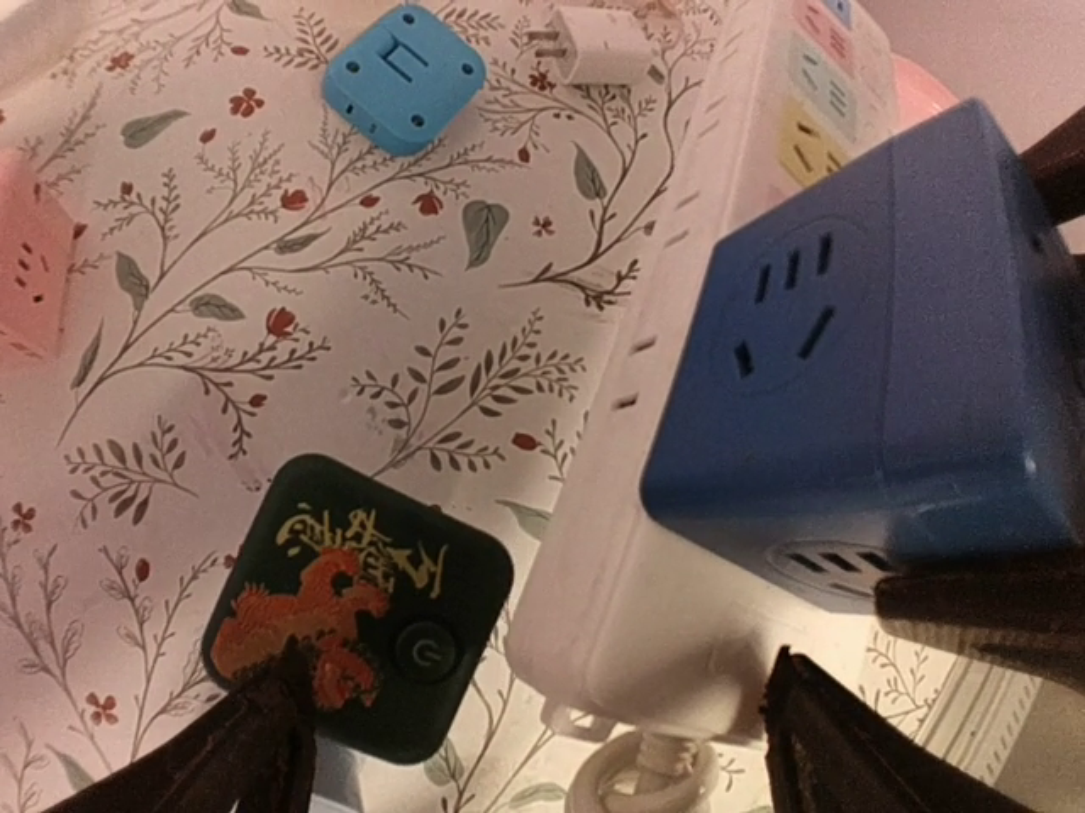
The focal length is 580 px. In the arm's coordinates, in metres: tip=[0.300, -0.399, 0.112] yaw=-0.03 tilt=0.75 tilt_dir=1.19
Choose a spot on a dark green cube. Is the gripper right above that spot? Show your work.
Dark green cube: at (361, 627)
Spot straight below the gripper: (539, 691)
Error right in the picture ~ -0.031 m
Error up in the picture ~ 0.009 m
Picture right, in the arm's axes = (cos(yaw), sin(yaw)) = (cos(-0.03), sin(-0.03)) = (1.000, -0.030)
Picture up, in the arm's axes = (-sin(yaw), cos(yaw)) = (0.030, 1.000)
Move = error right * picture right + error up * picture up = -0.031 * (1.000, -0.030) + 0.009 * (0.030, 1.000) = (-0.031, 0.010) m
Goal = tip + move = (0.300, -0.399) + (-0.031, 0.010) = (0.269, -0.389) m
Length of the move = sqrt((-0.031)**2 + 0.010**2) = 0.033 m
Lined up (within 0.02 m)? 0.033 >= 0.02, so no
